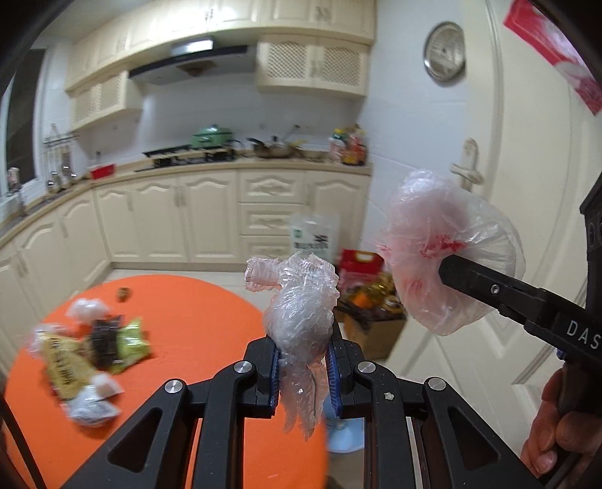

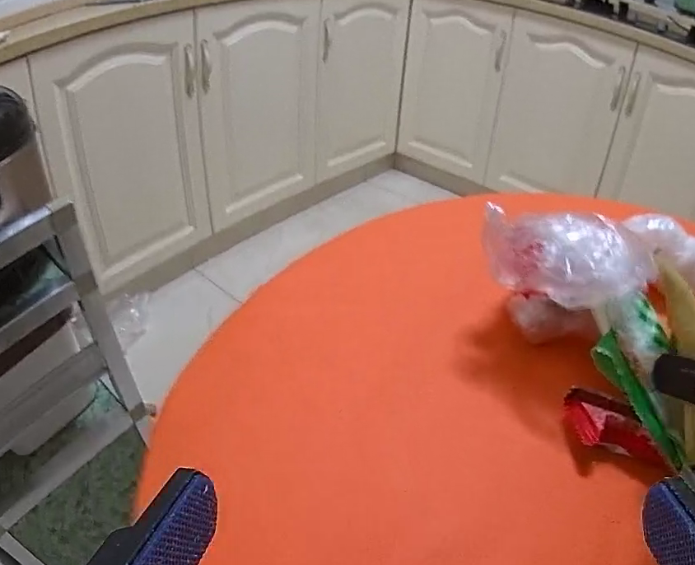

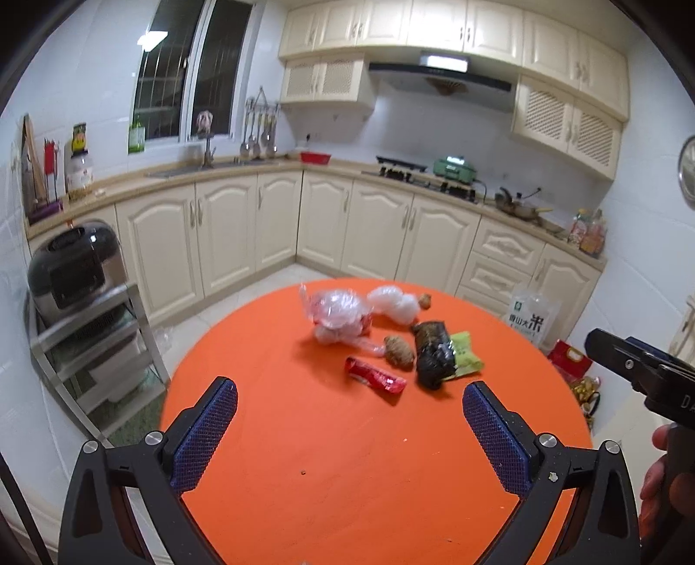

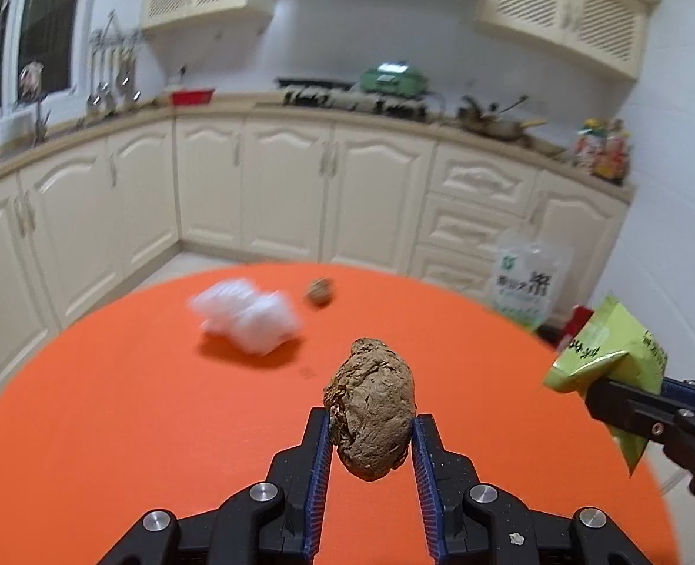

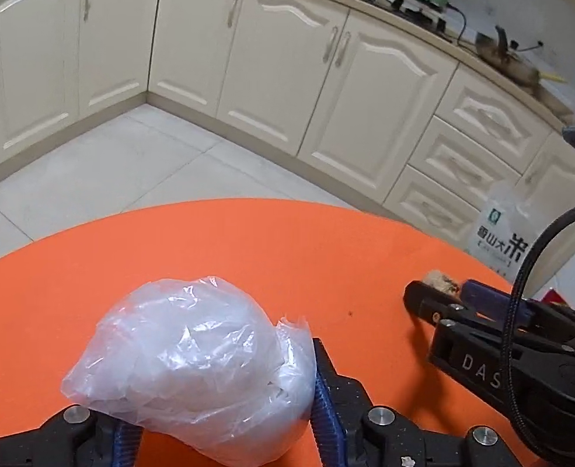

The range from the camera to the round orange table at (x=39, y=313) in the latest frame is 13 centimetres.
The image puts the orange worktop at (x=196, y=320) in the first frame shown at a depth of 33 centimetres.
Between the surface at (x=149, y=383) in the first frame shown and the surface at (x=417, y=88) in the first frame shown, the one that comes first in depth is the surface at (x=149, y=383) in the first frame shown.
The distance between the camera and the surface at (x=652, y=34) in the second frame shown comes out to 115 centimetres.
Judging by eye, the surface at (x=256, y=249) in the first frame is 157 centimetres from the camera.
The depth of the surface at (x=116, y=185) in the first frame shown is 120 centimetres.
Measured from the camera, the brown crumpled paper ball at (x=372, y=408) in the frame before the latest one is 11 centimetres away.
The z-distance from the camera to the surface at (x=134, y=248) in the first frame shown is 145 centimetres.
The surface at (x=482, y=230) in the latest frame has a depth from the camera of 116 centimetres.
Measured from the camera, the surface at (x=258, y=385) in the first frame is 8 centimetres away.
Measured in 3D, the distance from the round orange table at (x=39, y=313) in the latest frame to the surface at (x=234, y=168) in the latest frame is 135 centimetres.
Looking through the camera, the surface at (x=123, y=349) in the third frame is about 62 centimetres away.
